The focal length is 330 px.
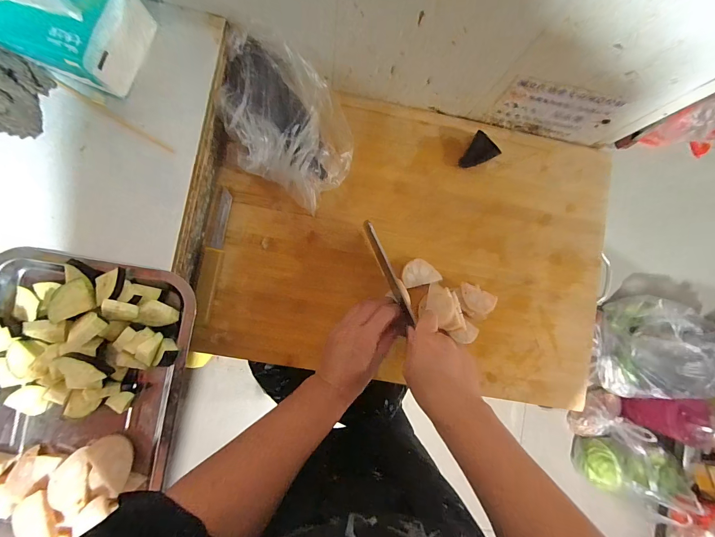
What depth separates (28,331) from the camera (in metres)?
0.302

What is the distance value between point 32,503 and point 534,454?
133.8 cm

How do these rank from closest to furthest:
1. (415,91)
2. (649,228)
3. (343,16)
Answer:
1. (343,16)
2. (415,91)
3. (649,228)

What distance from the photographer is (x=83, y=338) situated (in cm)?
31.3

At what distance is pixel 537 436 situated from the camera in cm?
116.8

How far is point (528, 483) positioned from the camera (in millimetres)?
269

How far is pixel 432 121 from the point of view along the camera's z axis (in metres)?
0.469

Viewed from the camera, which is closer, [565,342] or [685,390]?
[565,342]

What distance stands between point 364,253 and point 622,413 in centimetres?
126.2

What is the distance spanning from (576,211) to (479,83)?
0.238 m

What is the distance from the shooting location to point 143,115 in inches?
14.17

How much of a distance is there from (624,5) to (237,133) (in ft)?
1.250

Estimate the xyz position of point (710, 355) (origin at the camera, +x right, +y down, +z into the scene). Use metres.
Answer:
(1.015, 0.249, 0.937)

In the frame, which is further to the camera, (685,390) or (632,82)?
(685,390)

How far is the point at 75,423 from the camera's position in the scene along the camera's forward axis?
34.3 centimetres

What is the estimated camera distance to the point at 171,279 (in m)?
0.337

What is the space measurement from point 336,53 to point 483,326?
0.397 meters

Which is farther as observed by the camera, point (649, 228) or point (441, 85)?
point (649, 228)

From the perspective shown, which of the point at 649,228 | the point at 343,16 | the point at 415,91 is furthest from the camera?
the point at 649,228

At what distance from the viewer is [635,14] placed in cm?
28.1

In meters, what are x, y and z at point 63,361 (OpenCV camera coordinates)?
(-0.273, 0.087, 0.303)

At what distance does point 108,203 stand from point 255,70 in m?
0.217

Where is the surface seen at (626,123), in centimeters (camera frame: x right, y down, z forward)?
(35.5, -19.0, 43.0)
